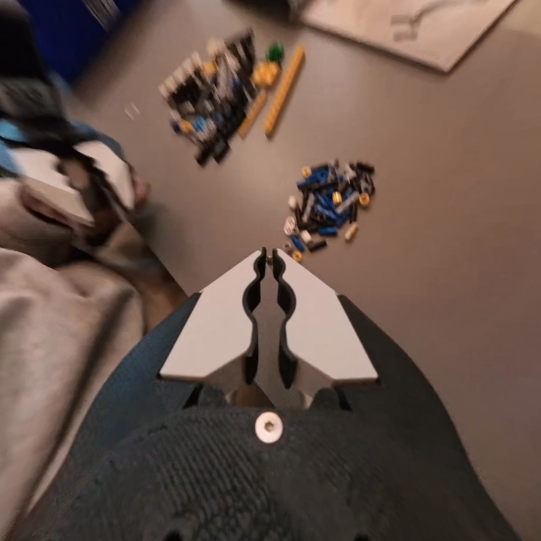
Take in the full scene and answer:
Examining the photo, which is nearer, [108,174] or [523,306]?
[523,306]

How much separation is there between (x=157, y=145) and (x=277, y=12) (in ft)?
0.724

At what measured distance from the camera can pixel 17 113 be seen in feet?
0.691

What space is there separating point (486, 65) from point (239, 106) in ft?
0.742

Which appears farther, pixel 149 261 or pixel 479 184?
pixel 149 261

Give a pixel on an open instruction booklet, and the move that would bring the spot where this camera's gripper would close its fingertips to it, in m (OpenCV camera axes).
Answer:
[410, 32], offset (0.128, -0.205, 0.056)

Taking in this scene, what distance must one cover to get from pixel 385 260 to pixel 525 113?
0.147 metres

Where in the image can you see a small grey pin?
(268,258)

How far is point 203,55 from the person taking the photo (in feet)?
1.024

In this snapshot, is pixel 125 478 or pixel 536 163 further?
pixel 536 163

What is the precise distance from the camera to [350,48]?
23.3 cm

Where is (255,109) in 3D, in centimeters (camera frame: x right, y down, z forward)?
(-1.7, -18.0, 25.4)

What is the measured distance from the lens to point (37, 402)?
162 mm

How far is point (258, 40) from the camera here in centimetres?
28.1

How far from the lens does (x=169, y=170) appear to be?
290 millimetres

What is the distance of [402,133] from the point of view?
0.198 meters

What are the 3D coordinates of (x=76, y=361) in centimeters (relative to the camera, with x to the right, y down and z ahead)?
(-15.9, 7.5, 18.6)

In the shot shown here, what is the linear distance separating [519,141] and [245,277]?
0.226 meters

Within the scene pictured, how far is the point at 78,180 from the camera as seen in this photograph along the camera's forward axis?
22.5 cm
